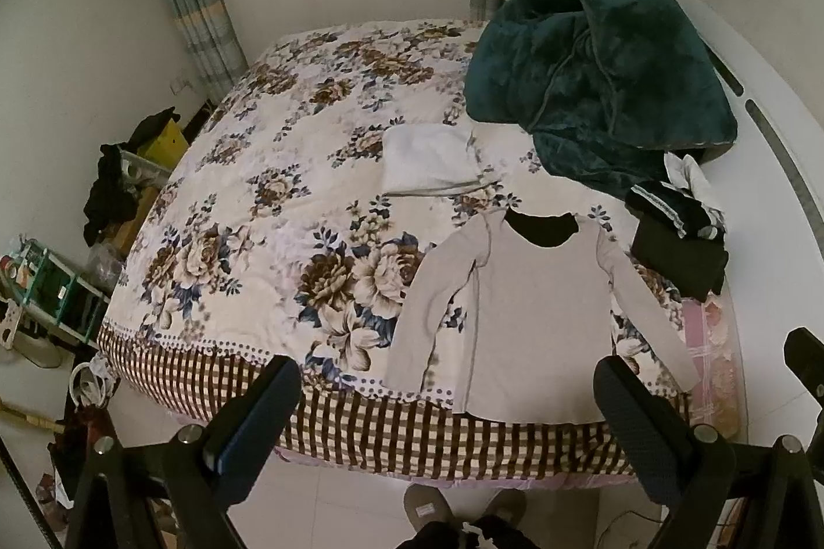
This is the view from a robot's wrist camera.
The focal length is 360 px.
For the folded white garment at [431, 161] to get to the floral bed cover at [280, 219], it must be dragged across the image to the left.
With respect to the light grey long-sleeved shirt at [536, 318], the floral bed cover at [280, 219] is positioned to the left in the frame.
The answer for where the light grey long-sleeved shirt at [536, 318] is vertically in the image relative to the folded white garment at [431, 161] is down.
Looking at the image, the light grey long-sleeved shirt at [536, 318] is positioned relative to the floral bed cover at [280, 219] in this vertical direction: down.
